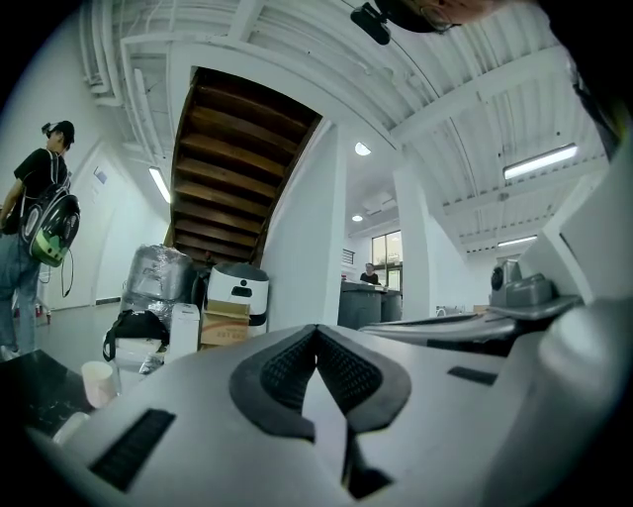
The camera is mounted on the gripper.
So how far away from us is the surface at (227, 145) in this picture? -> Looks like 1185 mm.
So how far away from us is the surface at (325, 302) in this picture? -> Looks like 726 mm.
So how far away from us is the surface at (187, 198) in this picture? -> Looks like 1449 mm.
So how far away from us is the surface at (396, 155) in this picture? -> Looks like 1309 mm.
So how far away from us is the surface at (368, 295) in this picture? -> Looks like 1074 mm.
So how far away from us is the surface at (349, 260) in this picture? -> Looks like 6708 mm.
